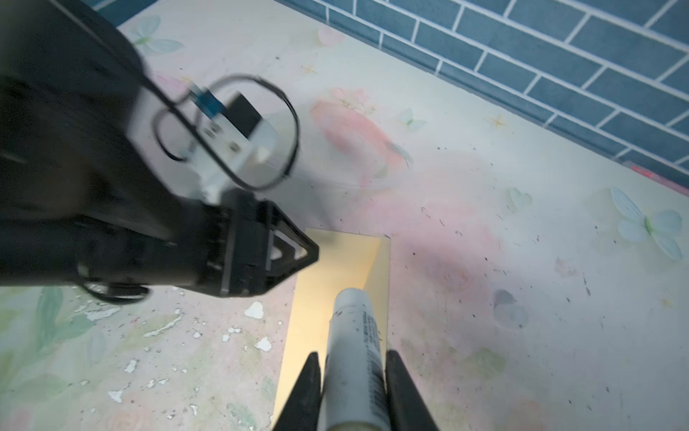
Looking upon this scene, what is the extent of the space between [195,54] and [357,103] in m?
0.293

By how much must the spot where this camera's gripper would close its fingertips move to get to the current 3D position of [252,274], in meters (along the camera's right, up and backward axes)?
(-0.066, 0.019, -0.071)

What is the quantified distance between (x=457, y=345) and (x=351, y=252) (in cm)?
15.6

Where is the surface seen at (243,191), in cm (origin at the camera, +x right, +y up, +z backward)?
(-7.3, 2.2, -16.6)

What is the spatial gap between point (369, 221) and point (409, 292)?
0.099m

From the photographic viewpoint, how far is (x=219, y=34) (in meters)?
0.442

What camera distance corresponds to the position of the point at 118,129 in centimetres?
8.9

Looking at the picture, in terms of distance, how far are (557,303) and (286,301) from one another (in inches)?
13.11

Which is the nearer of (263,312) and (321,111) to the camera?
(263,312)

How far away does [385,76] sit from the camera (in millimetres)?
430

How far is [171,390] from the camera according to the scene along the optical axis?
24.2cm

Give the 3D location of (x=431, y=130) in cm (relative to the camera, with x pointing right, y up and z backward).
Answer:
(13.1, 14.4, -39.3)

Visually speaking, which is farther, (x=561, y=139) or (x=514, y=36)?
(x=561, y=139)

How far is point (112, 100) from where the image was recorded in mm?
81

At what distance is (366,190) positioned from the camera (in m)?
0.343

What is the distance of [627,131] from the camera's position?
15.24 inches

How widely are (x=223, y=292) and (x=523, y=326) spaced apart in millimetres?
326

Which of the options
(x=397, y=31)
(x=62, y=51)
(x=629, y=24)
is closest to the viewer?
(x=62, y=51)

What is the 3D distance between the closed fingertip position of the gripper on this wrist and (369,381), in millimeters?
25

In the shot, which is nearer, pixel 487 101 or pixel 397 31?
pixel 487 101

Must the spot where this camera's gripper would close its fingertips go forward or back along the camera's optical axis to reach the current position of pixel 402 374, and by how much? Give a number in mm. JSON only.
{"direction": "back", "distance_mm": 23}

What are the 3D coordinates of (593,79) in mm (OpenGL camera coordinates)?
(361, 204, -361)

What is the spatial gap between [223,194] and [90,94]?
9.9cm

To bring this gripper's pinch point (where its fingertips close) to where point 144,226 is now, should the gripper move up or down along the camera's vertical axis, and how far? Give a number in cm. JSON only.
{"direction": "up", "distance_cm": 5.0}

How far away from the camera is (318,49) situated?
44.5 cm

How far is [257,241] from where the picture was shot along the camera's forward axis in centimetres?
17.0

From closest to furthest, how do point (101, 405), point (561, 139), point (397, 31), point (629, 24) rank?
point (101, 405)
point (629, 24)
point (561, 139)
point (397, 31)
